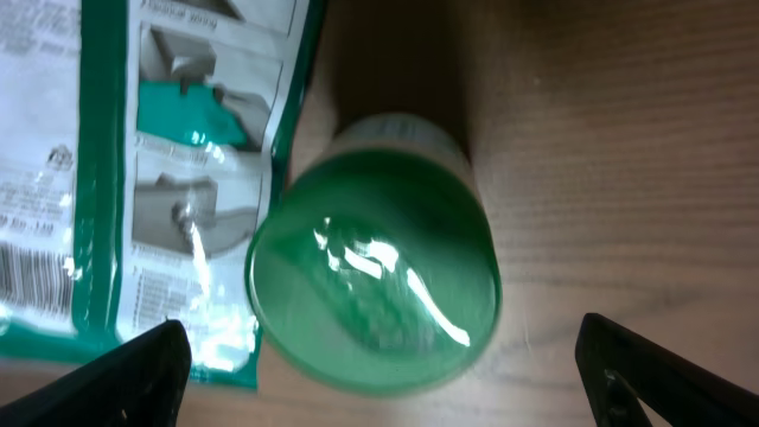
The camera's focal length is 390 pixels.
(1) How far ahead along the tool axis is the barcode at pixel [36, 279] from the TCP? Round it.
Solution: Along the tool axis, the barcode at pixel [36, 279] sits beyond the tool tip by 7 centimeters.
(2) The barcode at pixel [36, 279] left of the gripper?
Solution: Yes.
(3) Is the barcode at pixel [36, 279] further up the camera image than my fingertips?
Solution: Yes.
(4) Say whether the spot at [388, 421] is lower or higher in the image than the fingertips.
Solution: The spot at [388, 421] is lower in the image.
